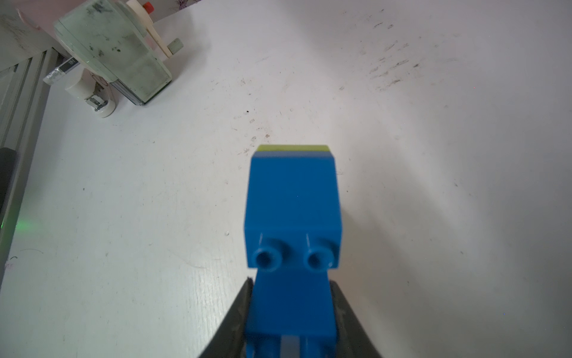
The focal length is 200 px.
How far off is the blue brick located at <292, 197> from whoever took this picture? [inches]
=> Around 2.9in.
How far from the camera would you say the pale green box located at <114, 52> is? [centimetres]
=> Around 21.6cm.
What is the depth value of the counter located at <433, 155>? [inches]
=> Around 6.7in.
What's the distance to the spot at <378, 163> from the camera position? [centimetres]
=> Around 17.5cm.
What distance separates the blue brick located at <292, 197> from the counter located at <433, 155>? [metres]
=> Around 0.156m.
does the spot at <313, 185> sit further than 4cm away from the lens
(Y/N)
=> Y.
